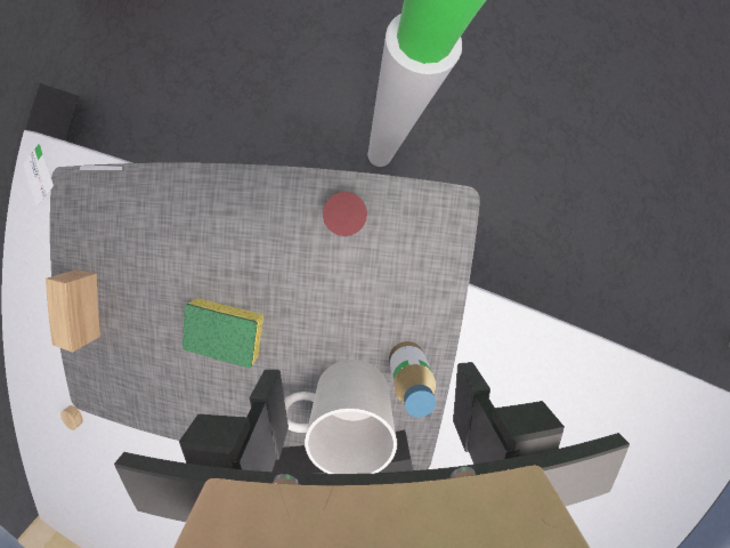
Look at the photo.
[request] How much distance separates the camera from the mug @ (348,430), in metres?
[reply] 0.420 metres
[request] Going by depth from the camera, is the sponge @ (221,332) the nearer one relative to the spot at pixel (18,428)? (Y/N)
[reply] Y
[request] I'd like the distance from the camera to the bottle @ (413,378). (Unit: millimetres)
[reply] 342 millimetres
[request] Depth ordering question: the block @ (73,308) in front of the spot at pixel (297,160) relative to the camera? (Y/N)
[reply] Y
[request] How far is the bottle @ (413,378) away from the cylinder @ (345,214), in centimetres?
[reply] 18.4 centimetres
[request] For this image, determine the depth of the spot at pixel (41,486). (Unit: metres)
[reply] 0.500 metres
